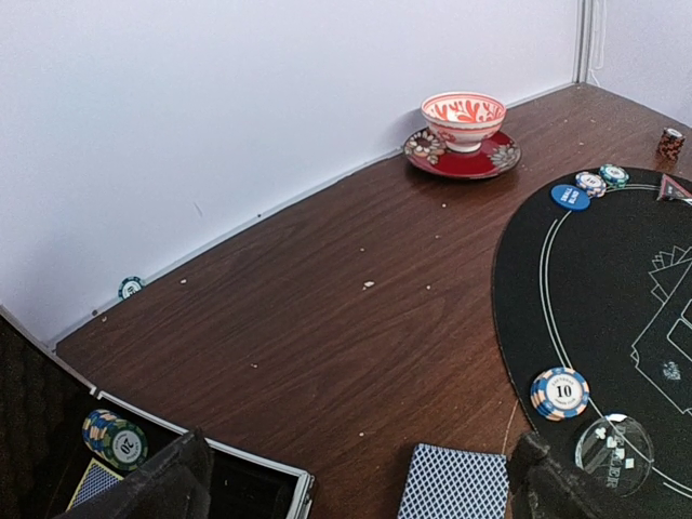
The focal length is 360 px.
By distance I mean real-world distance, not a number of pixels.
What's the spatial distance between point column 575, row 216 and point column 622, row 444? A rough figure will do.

about 10 in

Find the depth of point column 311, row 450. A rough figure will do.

about 9 in

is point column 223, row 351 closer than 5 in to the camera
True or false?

false

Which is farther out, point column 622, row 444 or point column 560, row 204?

point column 560, row 204

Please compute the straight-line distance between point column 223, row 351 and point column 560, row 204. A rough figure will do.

about 15 in

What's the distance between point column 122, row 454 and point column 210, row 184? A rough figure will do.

about 12 in

